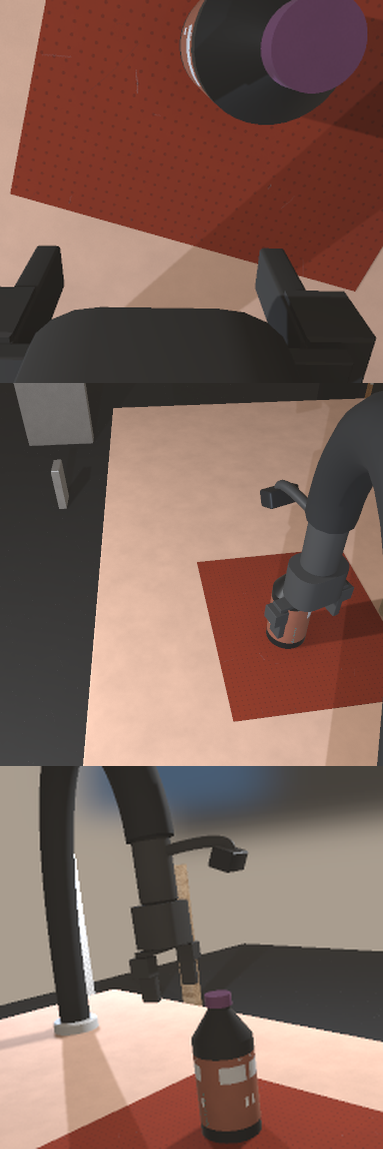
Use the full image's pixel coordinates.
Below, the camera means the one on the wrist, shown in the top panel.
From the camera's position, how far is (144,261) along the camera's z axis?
335 mm

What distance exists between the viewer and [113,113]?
0.29 m

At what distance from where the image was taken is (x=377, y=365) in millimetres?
399

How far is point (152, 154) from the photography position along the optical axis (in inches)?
11.84

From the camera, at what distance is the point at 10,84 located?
273 millimetres

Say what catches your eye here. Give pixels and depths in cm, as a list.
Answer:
- bottle [292,39]: 12.6 cm

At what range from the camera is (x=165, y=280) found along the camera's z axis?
344 mm

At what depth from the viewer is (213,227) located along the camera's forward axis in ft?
1.07
